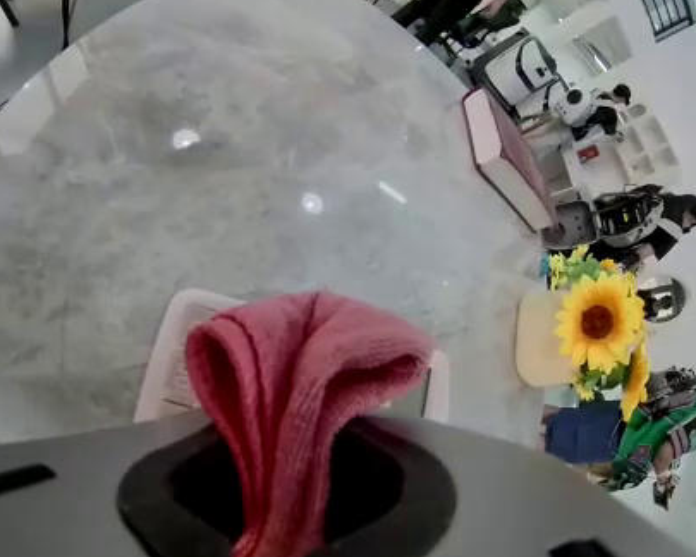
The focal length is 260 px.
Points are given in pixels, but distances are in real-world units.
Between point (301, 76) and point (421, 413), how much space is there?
251mm

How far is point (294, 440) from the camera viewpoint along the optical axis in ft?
0.224

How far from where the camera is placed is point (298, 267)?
0.148 metres

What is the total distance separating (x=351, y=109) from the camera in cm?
20.2

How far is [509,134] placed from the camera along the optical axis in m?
0.331

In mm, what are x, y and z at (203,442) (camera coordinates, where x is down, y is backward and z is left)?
(50, -62, 40)

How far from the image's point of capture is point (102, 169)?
8.9cm

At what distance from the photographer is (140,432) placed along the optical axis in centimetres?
5.9

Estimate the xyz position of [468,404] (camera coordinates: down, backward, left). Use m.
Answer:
(0.119, -0.233, -0.117)

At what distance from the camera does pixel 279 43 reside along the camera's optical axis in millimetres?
170

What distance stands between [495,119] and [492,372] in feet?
1.050

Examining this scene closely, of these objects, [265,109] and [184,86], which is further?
[265,109]

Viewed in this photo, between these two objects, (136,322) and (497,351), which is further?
(497,351)

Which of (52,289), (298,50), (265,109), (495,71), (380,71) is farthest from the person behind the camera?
(495,71)

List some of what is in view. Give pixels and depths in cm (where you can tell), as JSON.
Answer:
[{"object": "red cloth", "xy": [298, 358]}, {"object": "white calculator", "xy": [169, 358], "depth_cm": 9.1}]

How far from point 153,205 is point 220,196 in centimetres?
3.6

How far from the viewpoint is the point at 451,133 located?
0.309 meters

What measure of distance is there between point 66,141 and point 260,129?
116 millimetres
